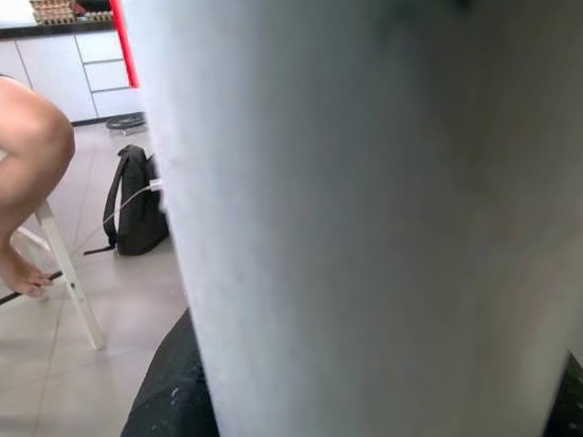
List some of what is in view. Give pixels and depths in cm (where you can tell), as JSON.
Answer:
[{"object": "leg", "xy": [389, 216], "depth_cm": 5.1}, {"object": "black backpack", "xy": [137, 205]}]

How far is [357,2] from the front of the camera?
0.153 feet

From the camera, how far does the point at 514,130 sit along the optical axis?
0.047 m

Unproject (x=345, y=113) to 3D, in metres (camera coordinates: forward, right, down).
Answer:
(0.047, 0.006, -0.012)

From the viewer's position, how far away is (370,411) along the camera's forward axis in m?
0.061

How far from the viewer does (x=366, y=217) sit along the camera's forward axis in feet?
0.167

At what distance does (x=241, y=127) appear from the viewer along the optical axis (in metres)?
0.053

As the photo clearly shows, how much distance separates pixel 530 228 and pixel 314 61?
0.033 meters

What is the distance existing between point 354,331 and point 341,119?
2.8 centimetres

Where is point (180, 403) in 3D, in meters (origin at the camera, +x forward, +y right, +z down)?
(0.062, -0.016, 0.026)

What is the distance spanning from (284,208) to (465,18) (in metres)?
0.029

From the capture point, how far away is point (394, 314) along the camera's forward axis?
5.5 centimetres

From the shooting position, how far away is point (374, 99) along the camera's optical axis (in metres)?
0.046

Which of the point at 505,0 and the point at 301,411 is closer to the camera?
the point at 505,0

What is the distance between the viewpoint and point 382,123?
47 millimetres
